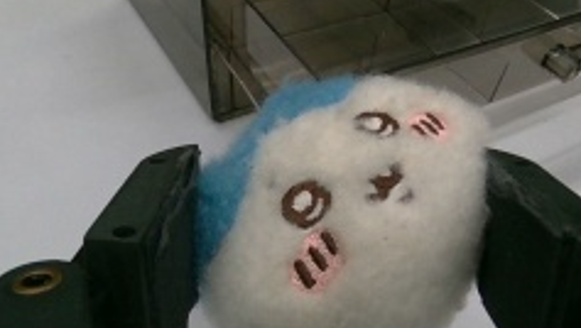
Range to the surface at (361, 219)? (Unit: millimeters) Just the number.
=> 74
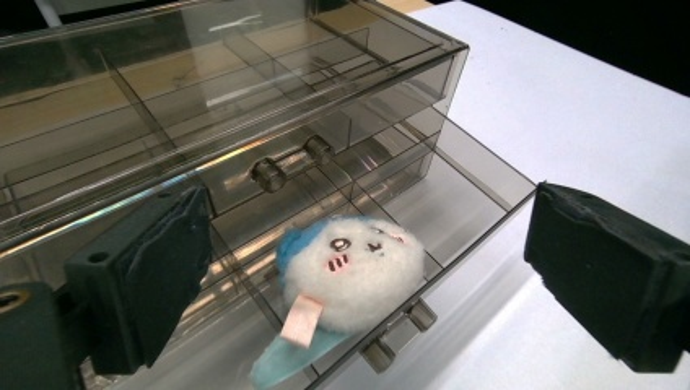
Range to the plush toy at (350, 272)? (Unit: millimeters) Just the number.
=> 130
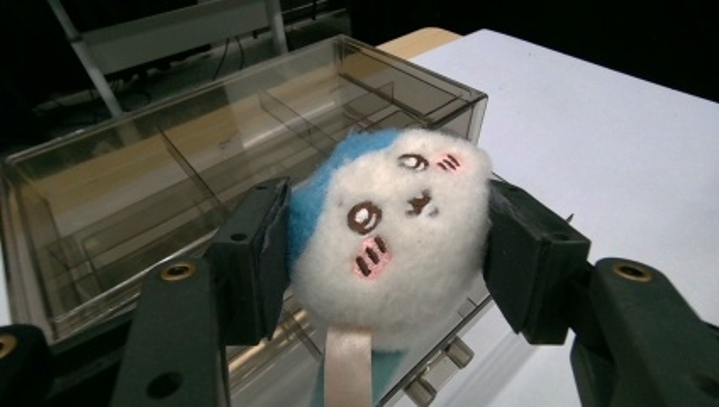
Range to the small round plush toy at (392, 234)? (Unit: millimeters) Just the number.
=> 76
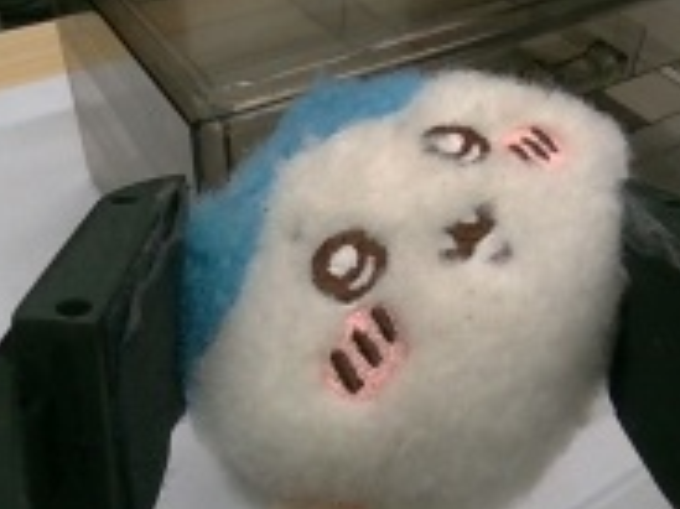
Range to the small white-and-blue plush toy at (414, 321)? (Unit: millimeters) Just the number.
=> 76
